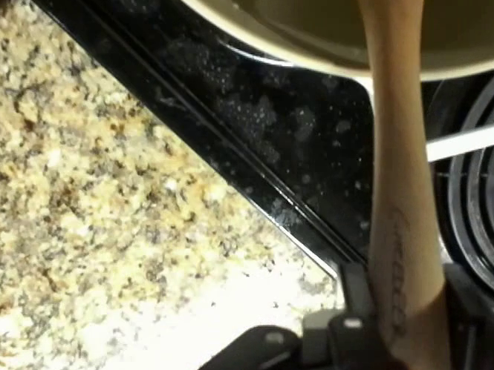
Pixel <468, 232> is 0.06m above the counter.
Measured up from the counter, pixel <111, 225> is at 0.00m.
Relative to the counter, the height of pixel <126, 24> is 0.05m.
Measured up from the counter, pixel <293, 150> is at 0.05m.
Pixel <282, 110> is 0.05m above the counter.
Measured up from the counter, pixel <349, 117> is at 0.05m.
